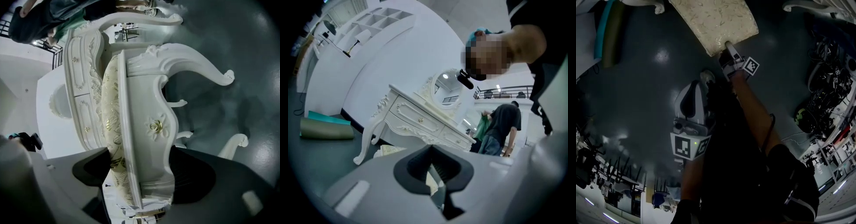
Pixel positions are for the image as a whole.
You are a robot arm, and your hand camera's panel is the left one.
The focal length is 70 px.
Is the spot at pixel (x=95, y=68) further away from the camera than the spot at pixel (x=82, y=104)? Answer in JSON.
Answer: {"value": false}
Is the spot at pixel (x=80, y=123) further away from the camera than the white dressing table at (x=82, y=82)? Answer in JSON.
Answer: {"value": true}
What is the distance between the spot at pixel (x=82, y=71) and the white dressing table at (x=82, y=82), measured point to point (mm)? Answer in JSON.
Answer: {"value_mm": 57}
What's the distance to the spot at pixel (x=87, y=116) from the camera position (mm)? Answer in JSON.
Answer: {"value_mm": 363}
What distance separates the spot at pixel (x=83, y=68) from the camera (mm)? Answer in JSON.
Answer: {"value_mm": 288}
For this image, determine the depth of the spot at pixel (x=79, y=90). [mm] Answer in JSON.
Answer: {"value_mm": 326}
